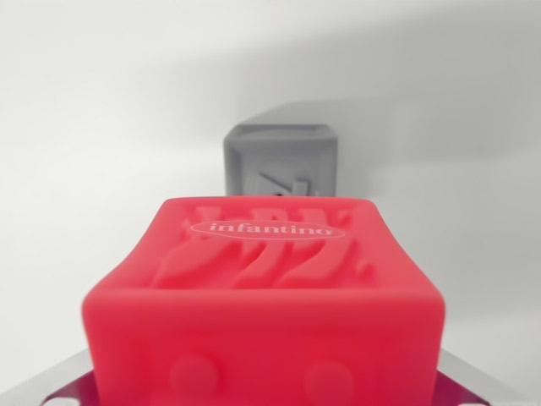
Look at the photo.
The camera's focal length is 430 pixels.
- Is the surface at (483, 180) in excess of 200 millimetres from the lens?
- Yes.
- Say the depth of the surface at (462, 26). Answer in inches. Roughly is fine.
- 9 inches.
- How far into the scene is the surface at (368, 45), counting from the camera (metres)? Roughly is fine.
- 0.24 metres.
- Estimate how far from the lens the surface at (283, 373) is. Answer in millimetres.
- 72 millimetres.
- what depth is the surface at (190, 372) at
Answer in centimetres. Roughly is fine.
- 7 centimetres.
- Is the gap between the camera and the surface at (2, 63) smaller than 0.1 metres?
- No.
